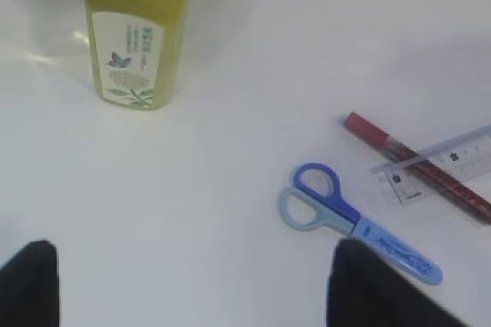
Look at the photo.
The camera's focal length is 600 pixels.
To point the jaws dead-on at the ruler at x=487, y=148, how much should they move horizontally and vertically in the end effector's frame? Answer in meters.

You'd move 0.226 meters right and 0.112 meters down.

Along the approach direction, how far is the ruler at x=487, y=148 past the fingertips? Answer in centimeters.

About 32.6 centimeters along the axis.

